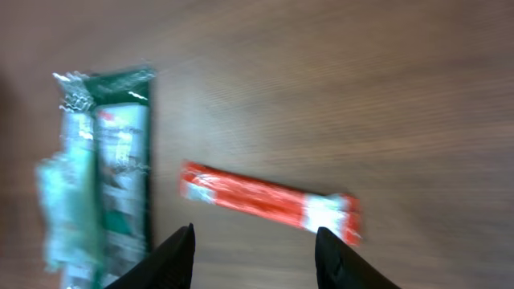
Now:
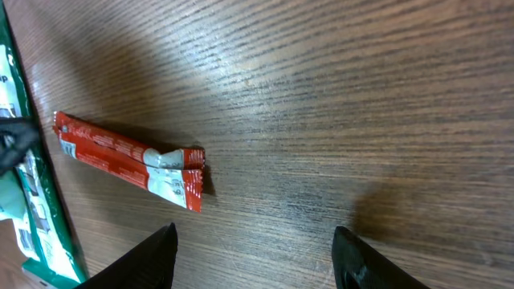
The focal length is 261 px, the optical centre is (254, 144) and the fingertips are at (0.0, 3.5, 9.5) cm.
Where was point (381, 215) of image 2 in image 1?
out of view
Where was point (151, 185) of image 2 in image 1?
[309, 223]
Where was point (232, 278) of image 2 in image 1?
out of view
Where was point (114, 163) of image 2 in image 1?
[264, 207]
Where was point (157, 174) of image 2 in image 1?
[318, 215]
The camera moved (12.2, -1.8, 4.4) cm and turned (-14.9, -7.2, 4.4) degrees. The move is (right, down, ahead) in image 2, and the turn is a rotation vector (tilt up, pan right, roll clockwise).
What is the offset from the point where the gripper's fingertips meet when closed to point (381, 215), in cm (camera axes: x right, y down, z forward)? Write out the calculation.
Same point in image 1: out of view, so can't triangulate
Depth ≈ 9.3 cm
Right of the camera = (x - centre x) * depth / focal length = (381 - 254) * 9.3 / 261 = 4.5 cm
Down from the camera = (y - centre y) * depth / focal length = (215 - 144) * 9.3 / 261 = 2.5 cm
From the fingertips = (right, down, depth) - fingertips = (4.5, 2.5, 9.3) - (0.0, 3.5, 9.5) = (4.5, -1.0, -0.2) cm
Between the fingers? maybe
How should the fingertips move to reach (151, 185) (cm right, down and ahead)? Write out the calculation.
Same point in image 1: (309, 223)
Lens distortion: small
With the camera's turn undone = (309, 223) rotated by (14.9, 7.2, -4.4) degrees = (345, 149)
Disparity in x = 345 - 151 = 194 px
Pixels from centre = 345 - 254 = 91 px
Depth = (focal length * move right - pixels from centre * move ahead) / disparity = (261 * 12.2 - 91 * 4.4) / 194 = (3184.2 - 400.4) / 194 = 2783.8 / 194 = 14.3 cm
Right of the camera = (x - centre x) * depth / focal length = (151 - 254) * 14.3 / 261 = -5.6 cm
Down from the camera = (y - centre y) * depth / focal length = (185 - 144) * 14.3 / 261 = 2.2 cm
From the fingertips = (right, down, depth) - fingertips = (-5.6, 2.2, 14.3) - (0.0, 3.5, 9.5) = (-5.6, -1.3, 4.8) cm
Between the fingers? no
